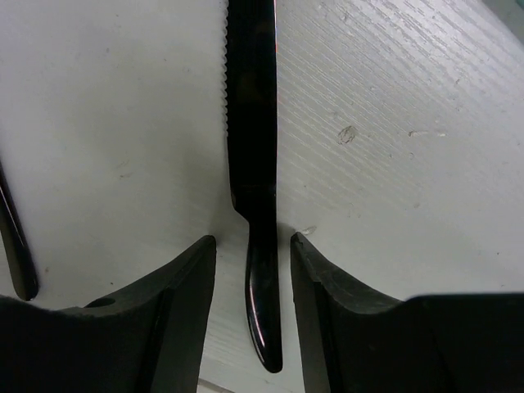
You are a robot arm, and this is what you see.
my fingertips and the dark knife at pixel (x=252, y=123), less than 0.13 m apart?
Yes
